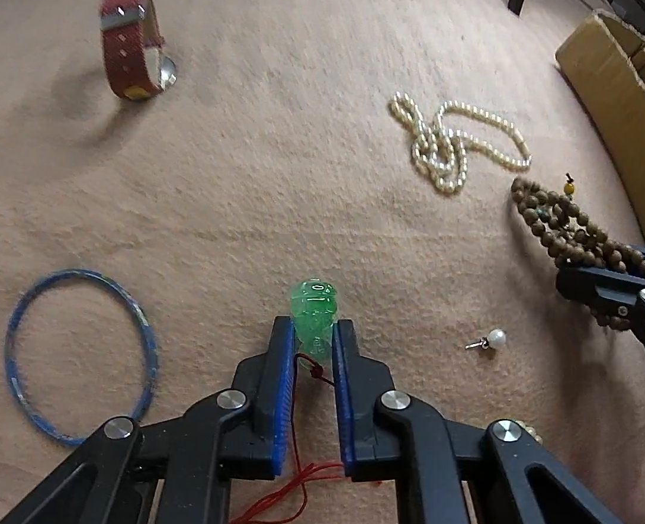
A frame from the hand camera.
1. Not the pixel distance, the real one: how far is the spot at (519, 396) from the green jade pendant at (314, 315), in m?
0.106 meters
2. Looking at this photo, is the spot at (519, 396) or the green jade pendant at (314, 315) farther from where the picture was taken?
the spot at (519, 396)
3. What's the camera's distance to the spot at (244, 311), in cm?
13.2 centimeters
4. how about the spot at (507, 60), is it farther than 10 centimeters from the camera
yes
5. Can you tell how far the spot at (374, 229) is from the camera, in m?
0.151 meters
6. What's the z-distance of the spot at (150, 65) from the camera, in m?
0.150 meters
